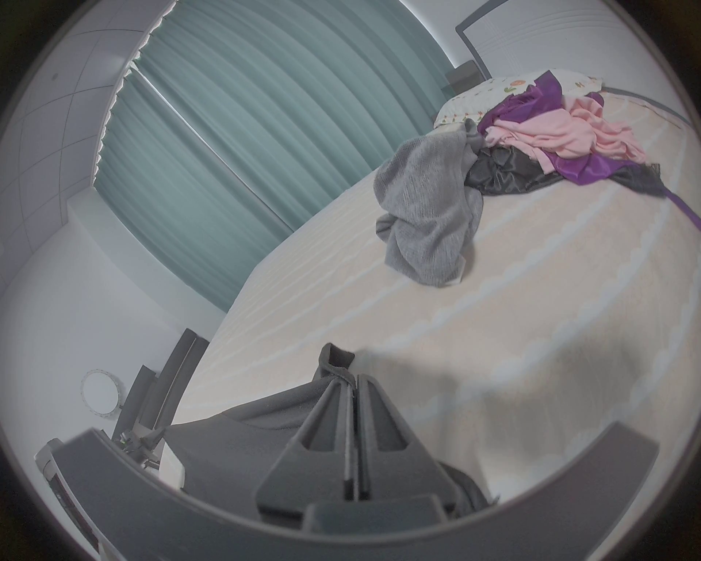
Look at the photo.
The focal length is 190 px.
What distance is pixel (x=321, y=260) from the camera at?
486 mm
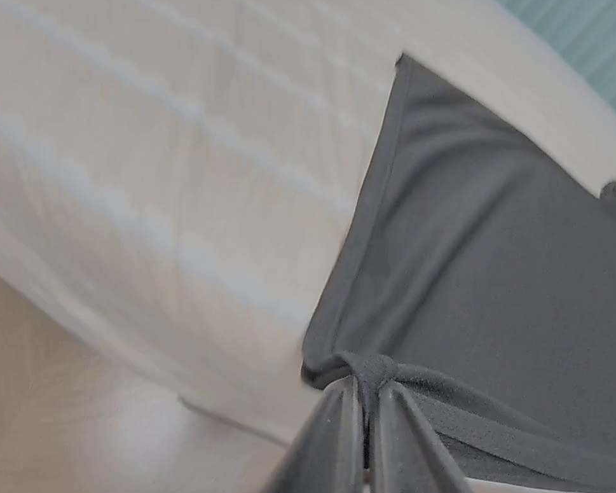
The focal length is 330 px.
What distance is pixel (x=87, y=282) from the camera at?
181 mm
